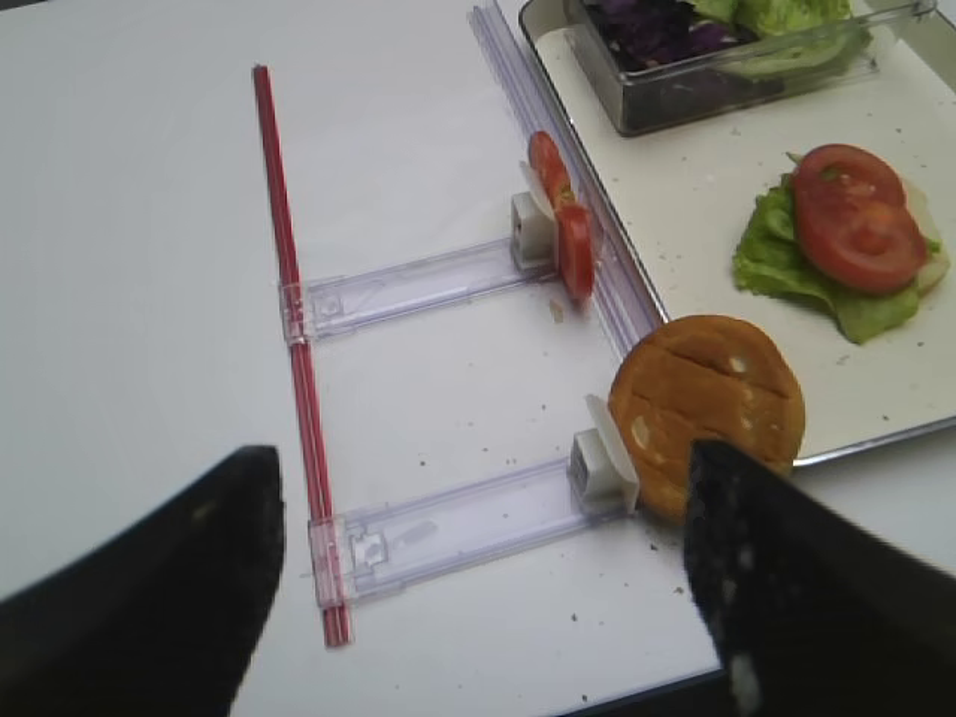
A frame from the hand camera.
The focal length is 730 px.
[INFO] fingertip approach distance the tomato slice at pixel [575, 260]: 0.236 m
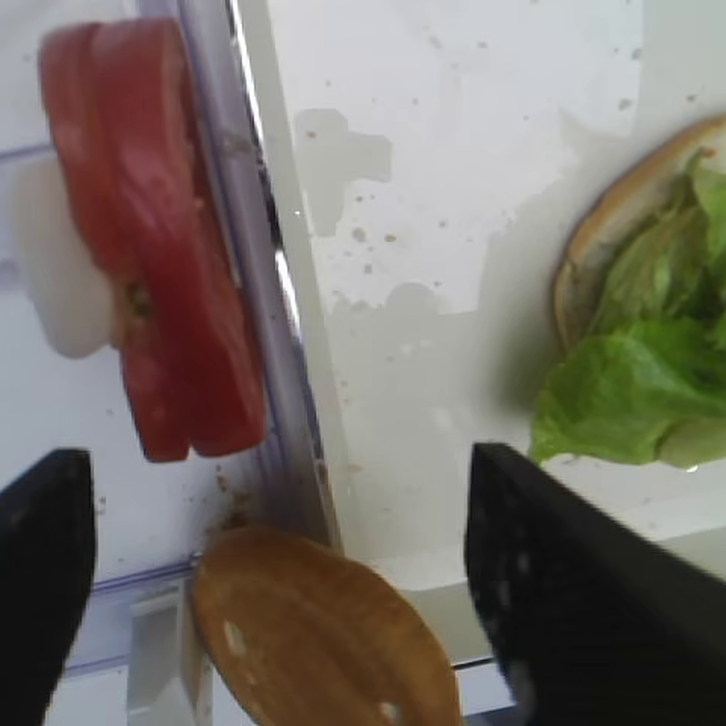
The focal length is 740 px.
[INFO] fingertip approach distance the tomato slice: 0.030 m
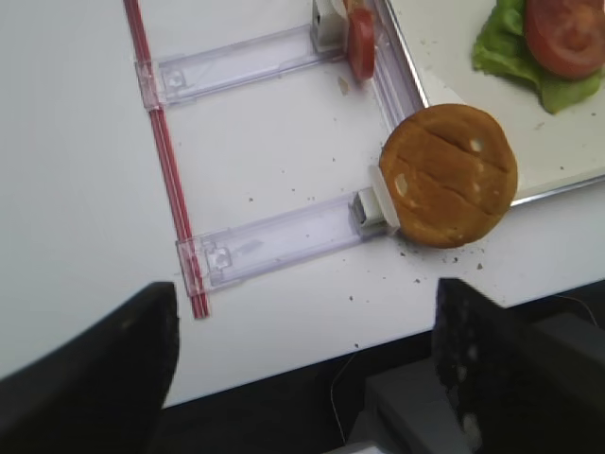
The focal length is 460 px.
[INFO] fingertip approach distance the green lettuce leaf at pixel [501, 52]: 0.243 m
